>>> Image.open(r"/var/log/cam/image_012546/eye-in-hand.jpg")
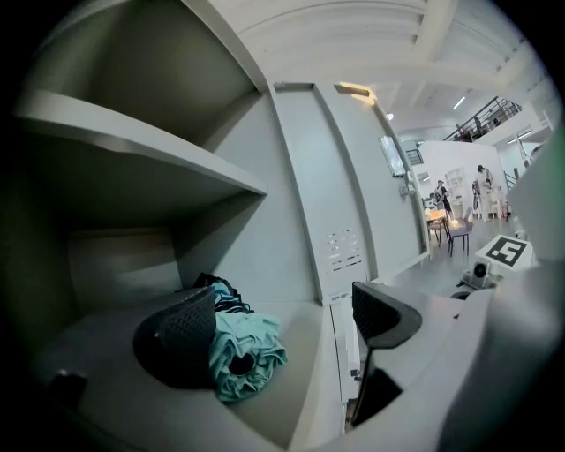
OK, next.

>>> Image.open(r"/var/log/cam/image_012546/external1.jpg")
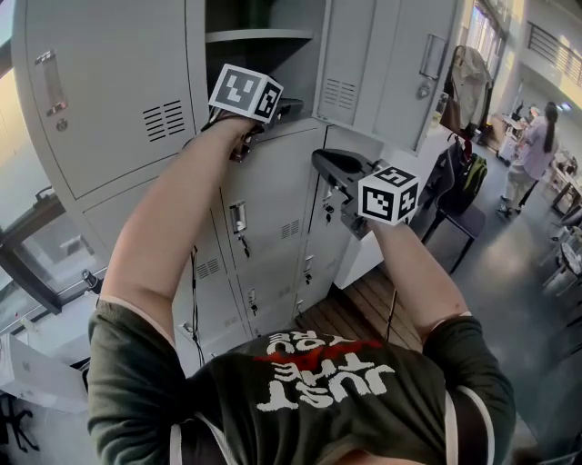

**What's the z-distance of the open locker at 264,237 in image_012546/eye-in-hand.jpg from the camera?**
Roughly 8.6 in.

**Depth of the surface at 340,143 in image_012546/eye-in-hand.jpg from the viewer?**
That's 8.1 in.

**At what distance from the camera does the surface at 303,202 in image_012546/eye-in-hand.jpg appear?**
Somewhere near 7.8 in.

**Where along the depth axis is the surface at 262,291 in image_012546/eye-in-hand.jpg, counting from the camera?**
Looks like 8.7 in.

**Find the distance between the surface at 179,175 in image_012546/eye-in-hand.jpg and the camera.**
Around 3.8 in.

